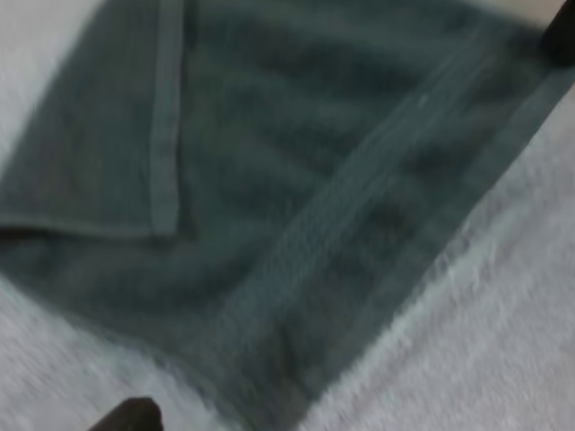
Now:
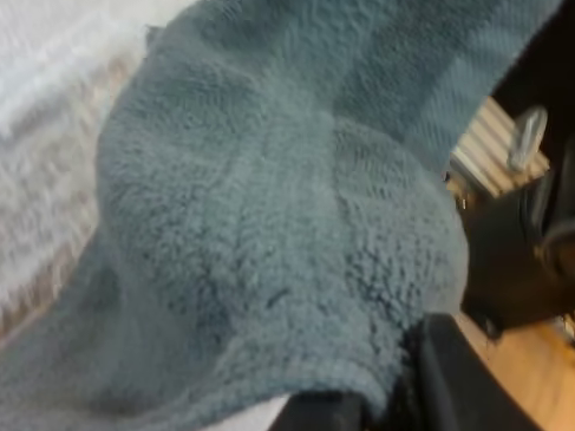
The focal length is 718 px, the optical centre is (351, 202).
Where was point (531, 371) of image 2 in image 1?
out of view
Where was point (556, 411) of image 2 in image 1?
out of view
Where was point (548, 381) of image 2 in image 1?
out of view
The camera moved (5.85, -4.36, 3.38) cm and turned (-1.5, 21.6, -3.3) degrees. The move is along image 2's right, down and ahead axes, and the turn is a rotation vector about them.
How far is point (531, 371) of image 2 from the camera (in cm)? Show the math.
In image 1: out of view, so can't triangulate
Depth ≈ 52.6 cm
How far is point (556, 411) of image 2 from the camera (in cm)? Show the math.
In image 1: out of view, so can't triangulate
Depth ≈ 52.5 cm
